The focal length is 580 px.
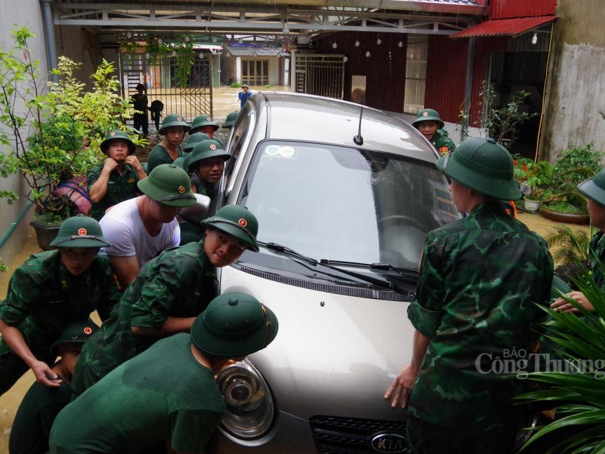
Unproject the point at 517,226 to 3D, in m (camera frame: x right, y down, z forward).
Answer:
(0.86, 0.00, 2.33)

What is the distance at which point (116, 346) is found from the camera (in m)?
2.73

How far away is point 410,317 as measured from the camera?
239 centimetres

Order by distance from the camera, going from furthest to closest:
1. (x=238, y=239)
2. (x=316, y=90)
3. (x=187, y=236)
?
(x=316, y=90) → (x=187, y=236) → (x=238, y=239)

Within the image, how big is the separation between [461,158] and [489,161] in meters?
0.11

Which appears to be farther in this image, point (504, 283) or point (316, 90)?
point (316, 90)

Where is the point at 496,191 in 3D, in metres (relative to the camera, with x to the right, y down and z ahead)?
(0.76, -0.14, 2.30)

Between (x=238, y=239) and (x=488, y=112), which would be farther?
(x=488, y=112)

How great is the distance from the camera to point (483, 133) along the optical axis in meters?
12.5

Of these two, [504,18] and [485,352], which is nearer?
[485,352]

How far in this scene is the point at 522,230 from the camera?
7.60 ft

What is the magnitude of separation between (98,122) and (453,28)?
8.90 meters

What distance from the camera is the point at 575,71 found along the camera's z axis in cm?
1036

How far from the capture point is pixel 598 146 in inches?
390

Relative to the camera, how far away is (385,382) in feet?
8.39

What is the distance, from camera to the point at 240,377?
2595 millimetres

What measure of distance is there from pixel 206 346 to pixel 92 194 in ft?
10.1

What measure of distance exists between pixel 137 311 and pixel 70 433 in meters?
0.62

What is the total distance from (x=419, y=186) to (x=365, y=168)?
372 mm

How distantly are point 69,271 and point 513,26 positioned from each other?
10.5 metres

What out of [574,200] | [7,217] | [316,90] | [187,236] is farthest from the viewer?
[316,90]

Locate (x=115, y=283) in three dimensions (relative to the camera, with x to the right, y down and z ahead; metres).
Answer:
(-1.06, 0.32, 3.29)

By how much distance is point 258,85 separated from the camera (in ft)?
154
